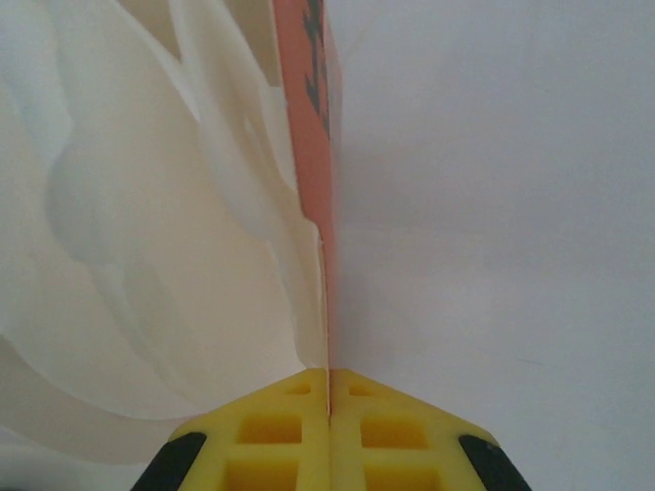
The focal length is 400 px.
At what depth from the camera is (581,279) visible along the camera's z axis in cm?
18.0

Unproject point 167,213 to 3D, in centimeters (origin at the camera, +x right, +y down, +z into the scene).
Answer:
(-7.6, -1.6, 19.3)

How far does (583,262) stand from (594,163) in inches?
1.87

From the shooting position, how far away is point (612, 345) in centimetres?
17.7

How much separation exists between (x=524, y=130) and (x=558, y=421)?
0.133 m

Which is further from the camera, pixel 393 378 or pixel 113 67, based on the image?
pixel 113 67

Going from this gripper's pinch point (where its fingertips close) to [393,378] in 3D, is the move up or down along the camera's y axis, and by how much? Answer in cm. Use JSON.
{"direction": "down", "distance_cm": 2.5}

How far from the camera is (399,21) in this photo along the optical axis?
198 millimetres

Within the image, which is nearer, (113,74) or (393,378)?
(393,378)

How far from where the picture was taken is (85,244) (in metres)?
0.194

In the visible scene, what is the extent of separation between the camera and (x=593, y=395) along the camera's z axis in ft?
0.572

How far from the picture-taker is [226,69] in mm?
193

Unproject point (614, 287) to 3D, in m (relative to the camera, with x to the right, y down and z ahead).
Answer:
(0.130, 0.019, 0.180)

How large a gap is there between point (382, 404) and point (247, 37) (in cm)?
18.4

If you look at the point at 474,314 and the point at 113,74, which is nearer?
the point at 474,314

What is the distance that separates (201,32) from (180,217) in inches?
3.60

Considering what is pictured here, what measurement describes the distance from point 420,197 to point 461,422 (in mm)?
132

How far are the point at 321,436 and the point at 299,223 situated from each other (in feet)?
0.426

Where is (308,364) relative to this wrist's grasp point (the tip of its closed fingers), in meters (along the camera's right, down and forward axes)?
(-0.009, 0.019, 0.085)

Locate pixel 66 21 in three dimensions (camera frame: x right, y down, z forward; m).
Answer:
(-0.134, -0.115, 0.205)

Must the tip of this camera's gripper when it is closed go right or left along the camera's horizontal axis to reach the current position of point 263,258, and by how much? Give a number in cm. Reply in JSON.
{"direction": "left", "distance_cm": 3.0}

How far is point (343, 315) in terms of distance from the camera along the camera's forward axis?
0.593 ft

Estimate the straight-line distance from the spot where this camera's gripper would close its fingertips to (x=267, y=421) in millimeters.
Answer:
26

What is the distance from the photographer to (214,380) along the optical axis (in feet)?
0.591

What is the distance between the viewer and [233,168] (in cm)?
19.0
